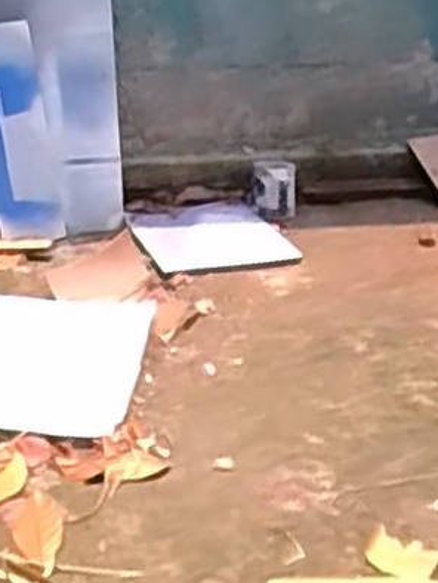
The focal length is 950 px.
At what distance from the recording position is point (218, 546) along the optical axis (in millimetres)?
1302

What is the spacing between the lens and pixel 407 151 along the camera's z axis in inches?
97.47

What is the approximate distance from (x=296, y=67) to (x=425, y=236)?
557 millimetres

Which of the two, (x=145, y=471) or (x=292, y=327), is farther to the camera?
(x=292, y=327)

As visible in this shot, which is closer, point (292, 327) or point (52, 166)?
point (292, 327)

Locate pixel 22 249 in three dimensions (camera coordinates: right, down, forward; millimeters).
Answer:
(-427, -91, 2052)

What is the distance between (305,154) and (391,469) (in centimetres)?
114.6

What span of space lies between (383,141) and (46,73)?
91.6cm

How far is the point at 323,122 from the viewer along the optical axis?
246.7 cm

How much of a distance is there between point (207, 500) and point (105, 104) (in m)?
1.136

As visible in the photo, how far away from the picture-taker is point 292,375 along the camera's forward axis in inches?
65.85

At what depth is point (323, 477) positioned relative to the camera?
144.4 cm

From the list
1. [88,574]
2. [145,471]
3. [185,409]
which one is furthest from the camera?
[185,409]

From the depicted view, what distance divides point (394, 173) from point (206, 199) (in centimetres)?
50.5

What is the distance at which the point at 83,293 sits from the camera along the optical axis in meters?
1.872

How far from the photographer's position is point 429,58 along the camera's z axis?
8.239 ft

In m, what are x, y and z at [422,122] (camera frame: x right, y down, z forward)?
(0.542, -0.452, 2.534)

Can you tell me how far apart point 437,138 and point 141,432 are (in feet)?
4.537

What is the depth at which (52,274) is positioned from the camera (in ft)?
6.370

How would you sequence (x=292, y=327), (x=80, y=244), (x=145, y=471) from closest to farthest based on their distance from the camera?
(x=145, y=471) → (x=292, y=327) → (x=80, y=244)

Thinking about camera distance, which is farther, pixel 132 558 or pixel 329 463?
pixel 329 463

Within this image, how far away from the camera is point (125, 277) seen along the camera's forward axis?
6.296ft

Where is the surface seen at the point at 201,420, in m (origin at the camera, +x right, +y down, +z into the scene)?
(-0.029, 0.200, 1.549)
